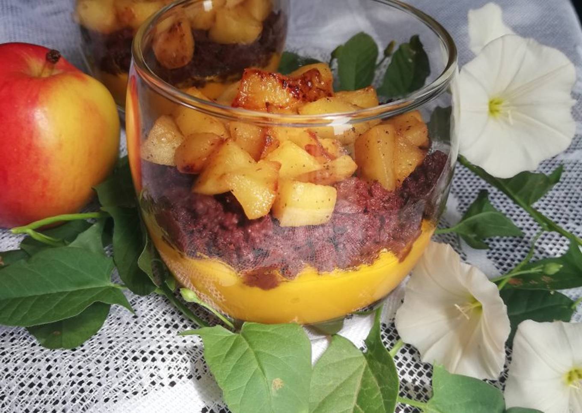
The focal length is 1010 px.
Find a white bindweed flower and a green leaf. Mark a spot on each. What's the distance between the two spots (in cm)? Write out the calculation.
White bindweed flower: at (515, 105), depth: about 31.3 cm
Green leaf: at (129, 249), depth: about 30.7 cm
Gap in the image plane: about 12.7 cm
Depth gap = 31.3 - 30.7 = 0.6 cm
Total distance = sqrt(gap in the image plane^2 + depth gap^2) = sqrt(12.7^2 + 0.6^2) = 12.7 cm
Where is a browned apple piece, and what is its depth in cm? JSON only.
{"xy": [277, 91], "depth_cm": 27.1}
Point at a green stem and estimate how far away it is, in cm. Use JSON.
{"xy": [58, 220], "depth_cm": 31.8}
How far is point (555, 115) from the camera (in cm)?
30.7
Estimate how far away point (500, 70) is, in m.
0.307
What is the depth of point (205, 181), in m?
0.255
